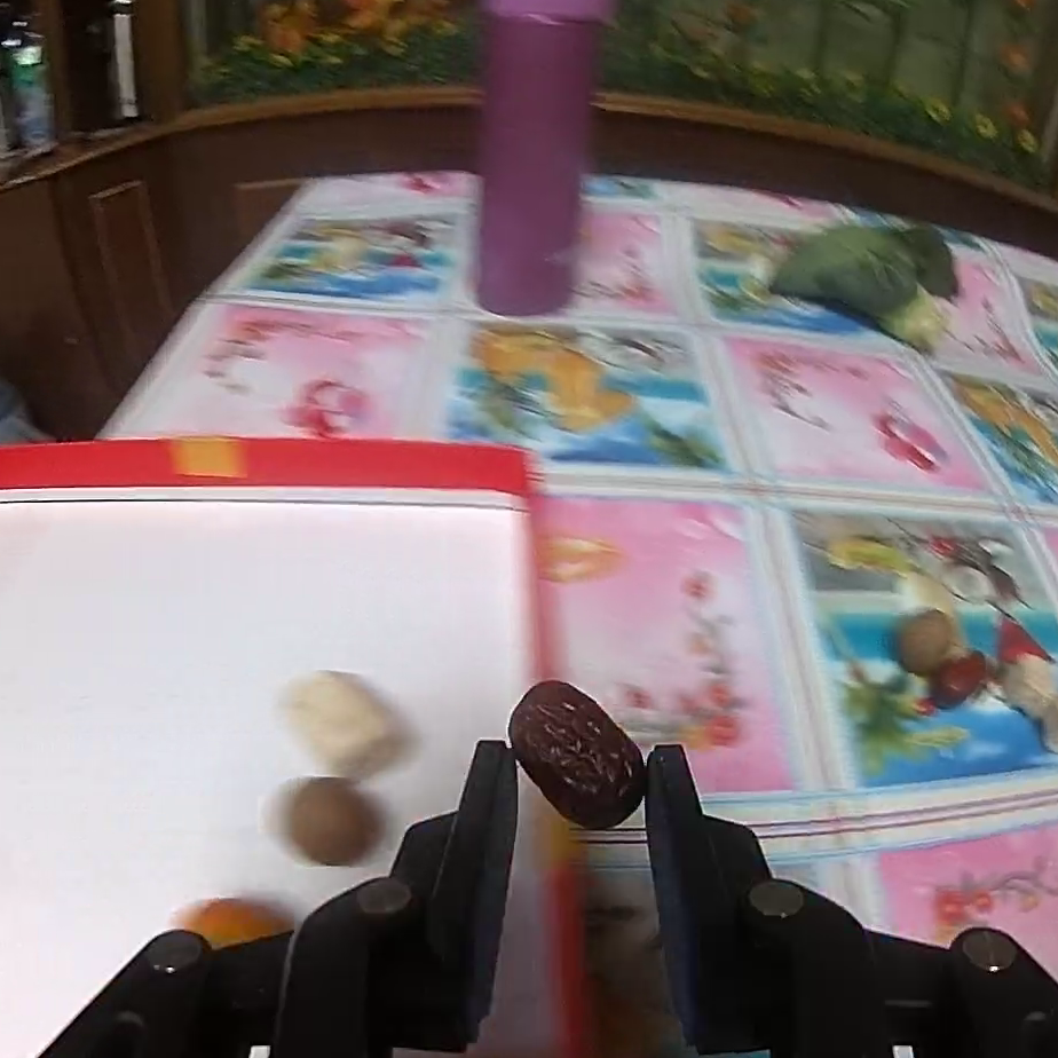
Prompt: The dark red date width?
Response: about 1.8 cm

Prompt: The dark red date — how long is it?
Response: about 2.8 cm

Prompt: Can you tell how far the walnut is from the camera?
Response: about 15.6 cm

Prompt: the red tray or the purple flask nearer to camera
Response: the red tray

